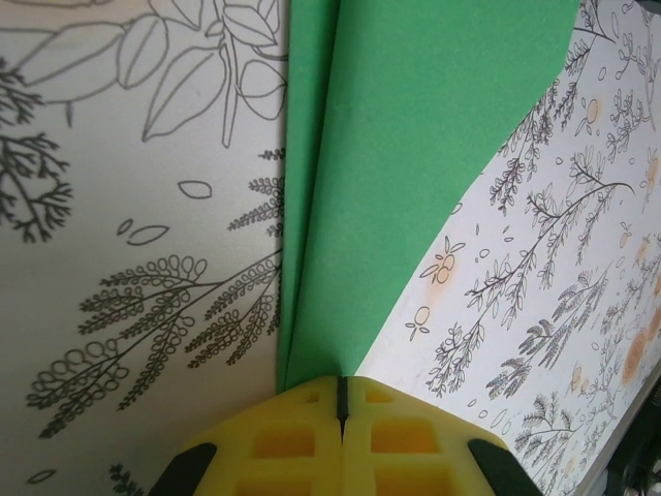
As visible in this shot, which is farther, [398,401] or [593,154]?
[593,154]

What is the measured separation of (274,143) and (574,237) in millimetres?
146

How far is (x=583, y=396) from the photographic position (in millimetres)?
221

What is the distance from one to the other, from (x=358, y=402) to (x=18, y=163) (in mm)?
66

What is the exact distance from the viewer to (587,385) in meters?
0.223

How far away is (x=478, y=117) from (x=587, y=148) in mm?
88

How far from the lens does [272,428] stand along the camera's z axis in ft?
0.229

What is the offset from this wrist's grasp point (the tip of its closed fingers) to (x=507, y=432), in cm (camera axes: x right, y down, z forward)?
(7.1, 4.3, 7.3)

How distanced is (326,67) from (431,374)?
90 millimetres

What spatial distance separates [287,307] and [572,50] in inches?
5.03

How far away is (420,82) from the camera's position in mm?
81

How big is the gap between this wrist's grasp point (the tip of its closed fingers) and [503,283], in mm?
74

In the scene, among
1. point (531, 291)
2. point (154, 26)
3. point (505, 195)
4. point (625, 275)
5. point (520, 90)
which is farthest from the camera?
point (625, 275)

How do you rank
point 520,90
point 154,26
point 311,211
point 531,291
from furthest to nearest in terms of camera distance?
1. point 531,291
2. point 520,90
3. point 311,211
4. point 154,26

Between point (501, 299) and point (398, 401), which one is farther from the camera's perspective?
point (501, 299)

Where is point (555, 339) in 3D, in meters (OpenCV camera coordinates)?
(0.098, 0.040, 0.177)

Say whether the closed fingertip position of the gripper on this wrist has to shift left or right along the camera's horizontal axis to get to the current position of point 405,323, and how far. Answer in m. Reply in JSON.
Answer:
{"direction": "right", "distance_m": 0.017}

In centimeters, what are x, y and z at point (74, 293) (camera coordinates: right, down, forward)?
(-3.7, 0.7, 5.8)

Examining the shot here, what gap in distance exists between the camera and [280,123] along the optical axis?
0.072 m

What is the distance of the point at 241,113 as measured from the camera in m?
0.067

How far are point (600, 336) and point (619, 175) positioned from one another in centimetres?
9.0

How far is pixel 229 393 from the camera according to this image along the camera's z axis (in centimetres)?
7.8

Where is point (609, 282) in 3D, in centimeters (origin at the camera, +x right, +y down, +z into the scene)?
(14.4, 1.8, 20.8)

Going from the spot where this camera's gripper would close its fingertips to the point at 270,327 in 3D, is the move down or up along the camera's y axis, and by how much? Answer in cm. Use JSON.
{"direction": "up", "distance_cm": 1.9}

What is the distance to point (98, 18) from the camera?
0.172 ft

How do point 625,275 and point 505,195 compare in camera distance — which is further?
point 625,275

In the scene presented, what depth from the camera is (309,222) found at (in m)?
0.080
